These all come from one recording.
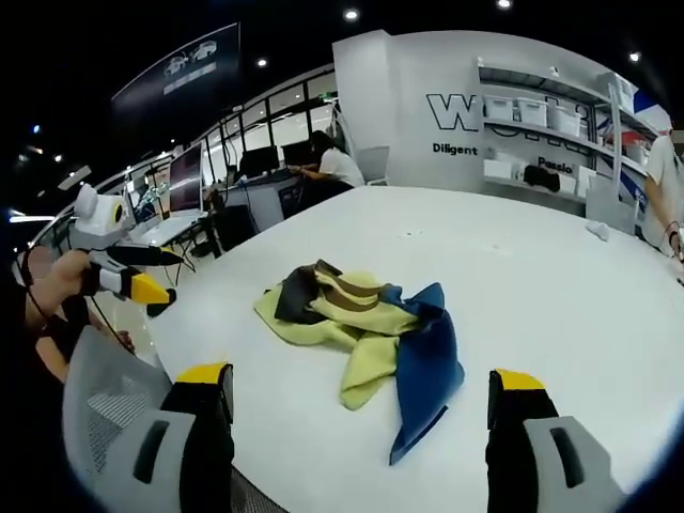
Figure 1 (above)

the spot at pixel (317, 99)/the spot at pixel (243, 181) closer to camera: spot at pixel (243, 181)
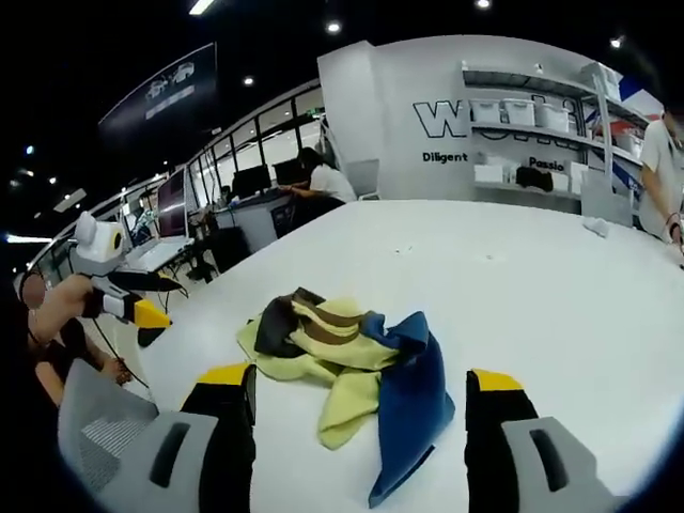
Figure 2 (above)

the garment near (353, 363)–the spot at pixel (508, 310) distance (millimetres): 263
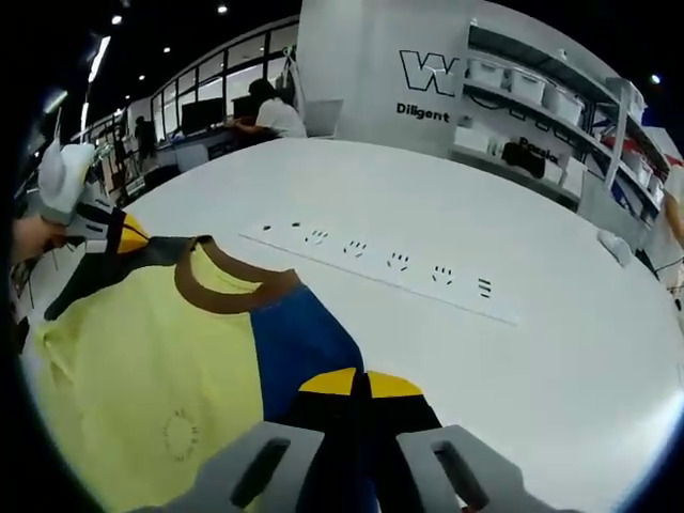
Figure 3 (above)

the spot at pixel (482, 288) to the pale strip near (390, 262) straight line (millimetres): 90
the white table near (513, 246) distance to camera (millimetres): 246
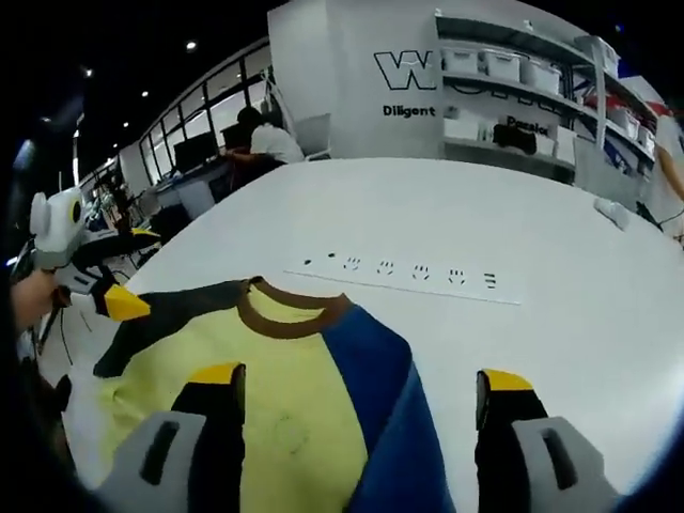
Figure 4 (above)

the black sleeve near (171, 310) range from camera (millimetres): 244
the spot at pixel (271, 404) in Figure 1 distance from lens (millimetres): 215
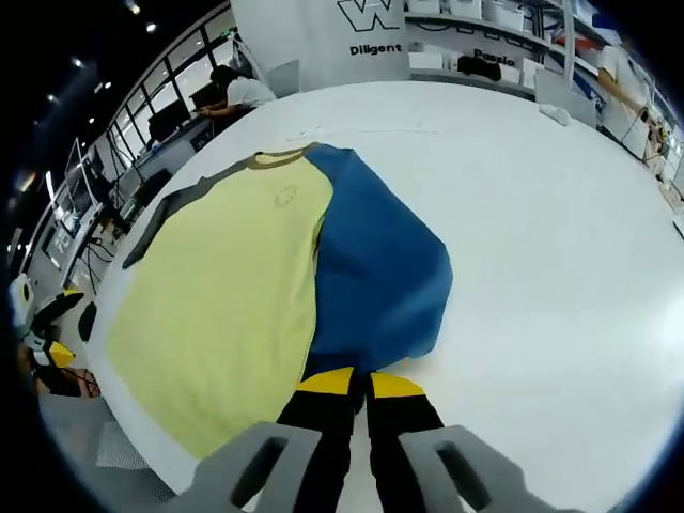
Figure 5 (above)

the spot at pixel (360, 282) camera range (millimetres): 162
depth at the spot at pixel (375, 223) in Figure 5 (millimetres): 190
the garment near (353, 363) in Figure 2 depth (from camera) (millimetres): 233
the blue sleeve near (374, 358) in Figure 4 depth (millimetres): 173
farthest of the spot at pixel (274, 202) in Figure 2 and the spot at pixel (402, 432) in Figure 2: spot at pixel (274, 202) in Figure 2
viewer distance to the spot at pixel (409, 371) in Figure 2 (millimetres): 217
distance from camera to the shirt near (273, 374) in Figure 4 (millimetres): 168
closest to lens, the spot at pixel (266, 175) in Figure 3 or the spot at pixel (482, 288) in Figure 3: spot at pixel (482, 288) in Figure 3
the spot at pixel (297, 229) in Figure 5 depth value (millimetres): 215
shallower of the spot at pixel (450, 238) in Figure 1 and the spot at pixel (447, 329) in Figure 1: spot at pixel (447, 329) in Figure 1
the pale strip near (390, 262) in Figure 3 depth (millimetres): 202
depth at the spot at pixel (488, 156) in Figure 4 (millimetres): 1628
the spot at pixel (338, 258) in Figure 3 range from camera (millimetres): 203
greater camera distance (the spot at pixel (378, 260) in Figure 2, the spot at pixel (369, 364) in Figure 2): spot at pixel (378, 260) in Figure 2
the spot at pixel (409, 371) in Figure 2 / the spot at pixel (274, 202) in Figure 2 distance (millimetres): 2212
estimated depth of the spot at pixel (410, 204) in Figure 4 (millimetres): 398
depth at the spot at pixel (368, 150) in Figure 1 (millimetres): 2158
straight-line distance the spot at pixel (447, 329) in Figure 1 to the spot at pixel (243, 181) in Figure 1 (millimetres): 2818
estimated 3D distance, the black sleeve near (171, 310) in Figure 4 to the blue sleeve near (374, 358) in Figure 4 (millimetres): 292
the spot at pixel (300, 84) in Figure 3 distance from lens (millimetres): 1599
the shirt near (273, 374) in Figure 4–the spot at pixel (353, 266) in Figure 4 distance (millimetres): 159
